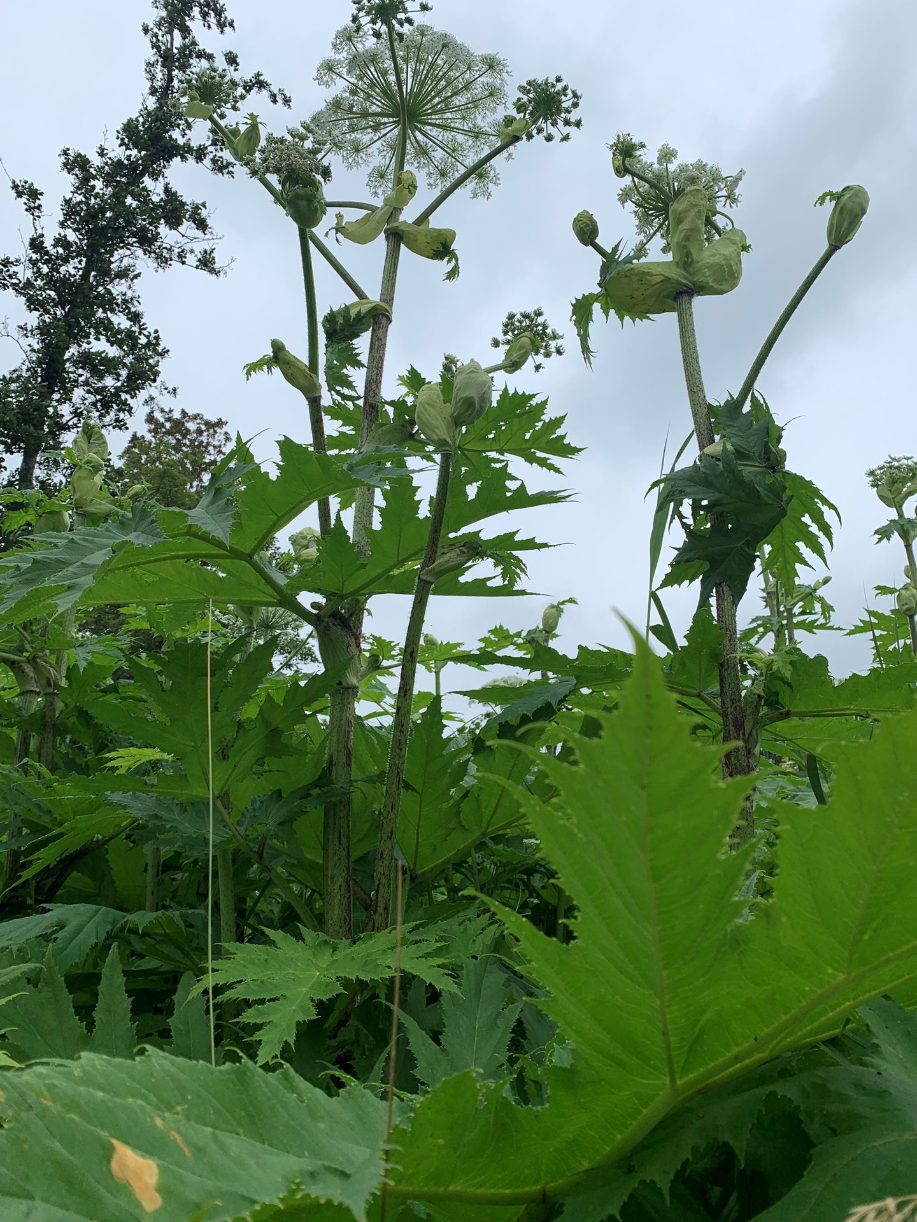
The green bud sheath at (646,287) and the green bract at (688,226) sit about 4.8 inches from each other.
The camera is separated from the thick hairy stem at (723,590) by 69.0 inches.
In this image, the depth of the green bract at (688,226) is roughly 76.8 inches.
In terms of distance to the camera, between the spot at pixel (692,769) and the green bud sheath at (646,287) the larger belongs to the green bud sheath at (646,287).
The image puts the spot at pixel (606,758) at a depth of 30.0 inches.
